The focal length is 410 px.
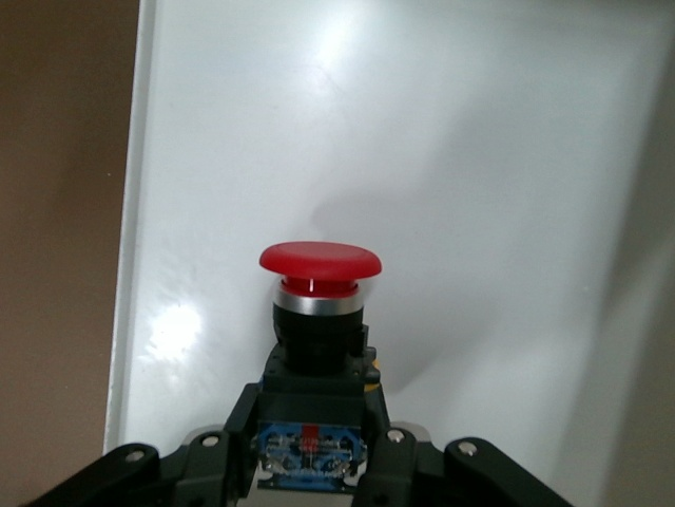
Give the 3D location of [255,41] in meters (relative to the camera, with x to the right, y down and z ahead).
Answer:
(-0.032, -0.082, 0.155)

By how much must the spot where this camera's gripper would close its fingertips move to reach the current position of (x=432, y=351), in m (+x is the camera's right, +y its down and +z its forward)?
(0.051, -0.019, 0.011)

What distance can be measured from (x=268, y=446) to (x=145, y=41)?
150 mm

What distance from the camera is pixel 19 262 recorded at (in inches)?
12.67

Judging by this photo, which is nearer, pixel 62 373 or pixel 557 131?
pixel 557 131

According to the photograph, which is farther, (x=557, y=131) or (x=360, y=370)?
(x=557, y=131)

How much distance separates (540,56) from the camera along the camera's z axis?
6.15 inches

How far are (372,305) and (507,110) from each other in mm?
95

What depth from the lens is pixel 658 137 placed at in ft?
0.522

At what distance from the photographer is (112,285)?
326mm

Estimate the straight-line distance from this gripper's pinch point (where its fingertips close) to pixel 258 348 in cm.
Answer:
3.3

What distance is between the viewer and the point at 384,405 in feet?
0.457

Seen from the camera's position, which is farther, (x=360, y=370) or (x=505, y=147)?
(x=505, y=147)

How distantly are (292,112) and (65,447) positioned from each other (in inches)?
14.45

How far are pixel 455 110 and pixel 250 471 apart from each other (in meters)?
0.150

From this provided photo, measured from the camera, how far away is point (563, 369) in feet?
0.577

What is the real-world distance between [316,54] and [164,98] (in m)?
0.062

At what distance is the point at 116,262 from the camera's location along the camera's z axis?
322 mm

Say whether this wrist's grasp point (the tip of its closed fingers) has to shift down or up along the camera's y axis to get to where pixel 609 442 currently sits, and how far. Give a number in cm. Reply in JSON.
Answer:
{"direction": "down", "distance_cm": 2.4}

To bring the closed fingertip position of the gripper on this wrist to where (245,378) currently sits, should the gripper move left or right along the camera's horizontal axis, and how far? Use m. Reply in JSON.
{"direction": "left", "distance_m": 0.030}

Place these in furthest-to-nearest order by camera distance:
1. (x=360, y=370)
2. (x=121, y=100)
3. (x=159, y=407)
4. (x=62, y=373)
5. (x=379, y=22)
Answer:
(x=62, y=373) > (x=121, y=100) > (x=159, y=407) > (x=379, y=22) > (x=360, y=370)

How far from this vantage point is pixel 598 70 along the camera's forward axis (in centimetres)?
15.7

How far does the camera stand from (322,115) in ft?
0.525

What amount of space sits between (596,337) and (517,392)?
0.041 metres

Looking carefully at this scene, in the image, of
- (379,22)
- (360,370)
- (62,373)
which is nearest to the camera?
(360,370)

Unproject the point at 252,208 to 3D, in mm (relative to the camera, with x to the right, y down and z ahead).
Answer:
(-35, -19, 165)

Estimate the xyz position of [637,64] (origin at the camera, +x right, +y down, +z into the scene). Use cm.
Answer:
(11.4, -7.3, 15.5)
